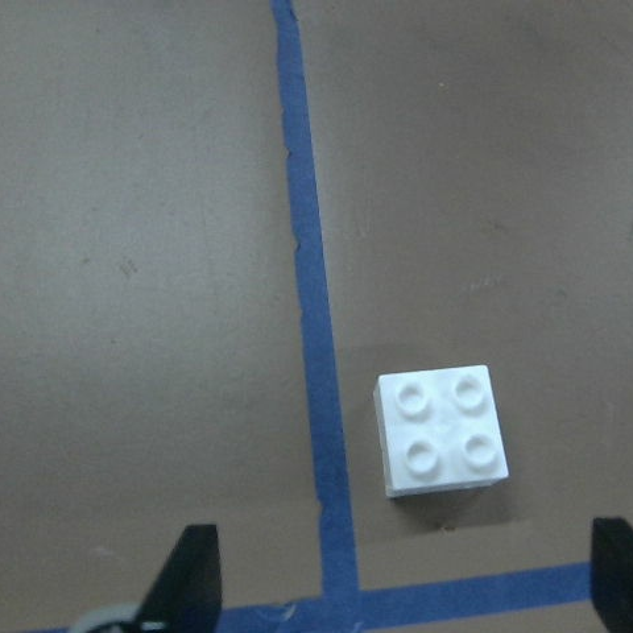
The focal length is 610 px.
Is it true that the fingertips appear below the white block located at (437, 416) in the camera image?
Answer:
Yes.
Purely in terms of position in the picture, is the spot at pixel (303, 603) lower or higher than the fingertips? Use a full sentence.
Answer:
In the picture, the spot at pixel (303, 603) appears lower than the fingertips.
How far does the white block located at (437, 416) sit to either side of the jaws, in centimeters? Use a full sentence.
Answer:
The lateral move that lines the hand up with the white block located at (437, 416) is 1.1 centimeters right.
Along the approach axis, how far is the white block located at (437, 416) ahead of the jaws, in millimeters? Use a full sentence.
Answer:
Counting only the direction the gripper points, the white block located at (437, 416) is ahead of the jaw tips by 14 millimeters.
